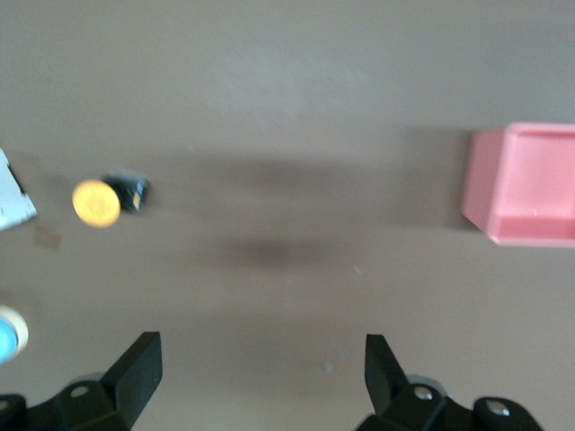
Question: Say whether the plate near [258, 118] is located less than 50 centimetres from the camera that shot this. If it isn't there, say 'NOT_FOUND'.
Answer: NOT_FOUND

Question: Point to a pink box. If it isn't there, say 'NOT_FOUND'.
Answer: [526, 183]

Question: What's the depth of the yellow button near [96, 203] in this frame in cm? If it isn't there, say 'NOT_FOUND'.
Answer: From the viewpoint of this photo, the yellow button near [96, 203] is 30.1 centimetres away.

